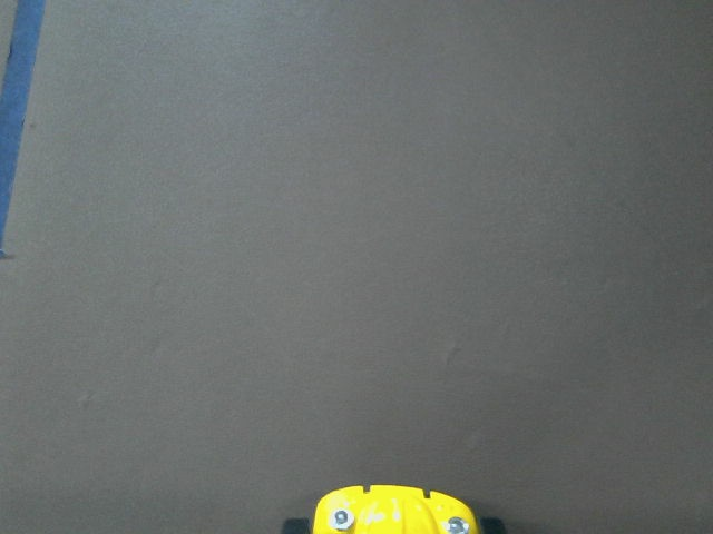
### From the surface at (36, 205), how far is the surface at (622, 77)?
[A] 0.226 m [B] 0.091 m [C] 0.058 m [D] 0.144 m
A

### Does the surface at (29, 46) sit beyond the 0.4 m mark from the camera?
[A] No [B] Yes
A

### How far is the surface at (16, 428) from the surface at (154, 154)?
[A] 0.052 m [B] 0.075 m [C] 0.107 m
C

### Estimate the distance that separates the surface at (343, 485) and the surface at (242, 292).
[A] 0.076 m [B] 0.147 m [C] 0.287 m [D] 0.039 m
A

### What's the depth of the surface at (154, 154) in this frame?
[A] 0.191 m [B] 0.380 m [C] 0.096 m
A

